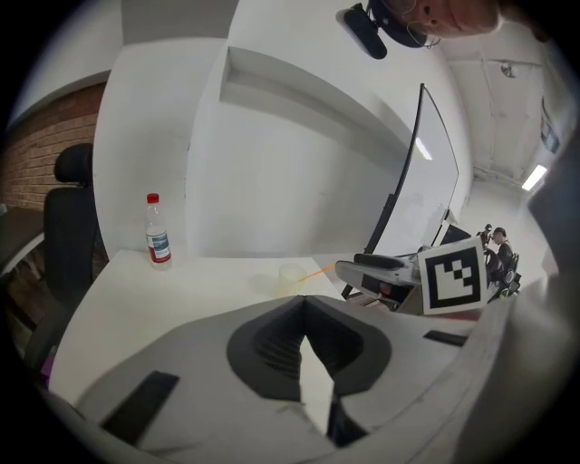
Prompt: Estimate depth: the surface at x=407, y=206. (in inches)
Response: The surface at x=407, y=206 sits about 20.6 inches away.

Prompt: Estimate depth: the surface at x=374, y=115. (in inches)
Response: The surface at x=374, y=115 sits about 19.9 inches away.

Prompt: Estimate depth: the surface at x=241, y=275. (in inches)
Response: The surface at x=241, y=275 sits about 16.3 inches away.

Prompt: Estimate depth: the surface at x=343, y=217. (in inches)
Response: The surface at x=343, y=217 sits about 34.4 inches away.

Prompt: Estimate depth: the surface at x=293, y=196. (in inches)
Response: The surface at x=293, y=196 sits about 27.3 inches away.

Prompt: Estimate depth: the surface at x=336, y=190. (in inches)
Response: The surface at x=336, y=190 sits about 30.7 inches away.

